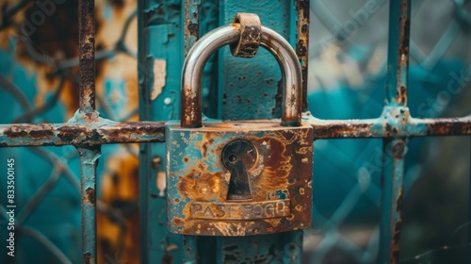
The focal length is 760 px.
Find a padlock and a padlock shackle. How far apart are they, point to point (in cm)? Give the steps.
Padlock: at (239, 155), depth ~ 34.1 cm
Padlock shackle: at (229, 38), depth ~ 33.7 cm
Offset across the image ~ 5.2 cm
Depth offset = 34.1 - 33.7 = 0.4 cm
Distance = sqrt(offset across the image**2 + depth offset**2) = sqrt(5.2**2 + 0.4**2) = 5.2 cm
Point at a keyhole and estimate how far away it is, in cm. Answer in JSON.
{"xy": [239, 168], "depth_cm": 34.4}
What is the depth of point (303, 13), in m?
0.366
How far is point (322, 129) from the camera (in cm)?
37.2
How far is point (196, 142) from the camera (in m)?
0.335
